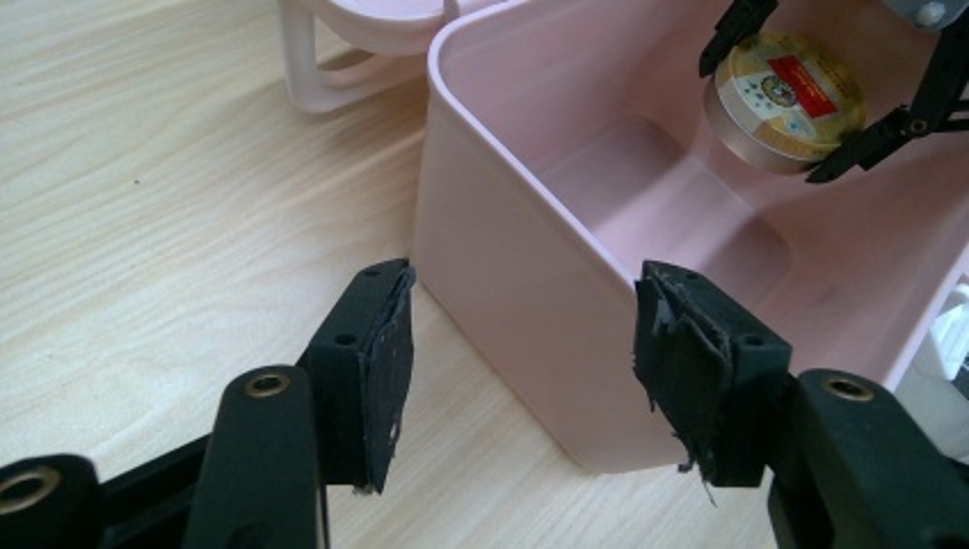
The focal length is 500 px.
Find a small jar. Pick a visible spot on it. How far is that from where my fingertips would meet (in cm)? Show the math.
Where the fingertips would meet: at (526, 307), depth ≈ 11.4 cm
Small jar: at (782, 97), depth ≈ 22.3 cm
Ahead = object depth - fingertip depth = 22.3 - 11.4 = 10.9 cm
Right of the fingertips ≈ 12.6 cm
Down from the fingertips ≈ -8.8 cm
Distance = √(ahead² + right² + down²) = √(10.9² + 12.6² + (-8.8)²) = 18.8 cm
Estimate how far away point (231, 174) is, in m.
0.258
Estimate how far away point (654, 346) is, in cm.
9.5
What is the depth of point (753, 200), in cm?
31.5
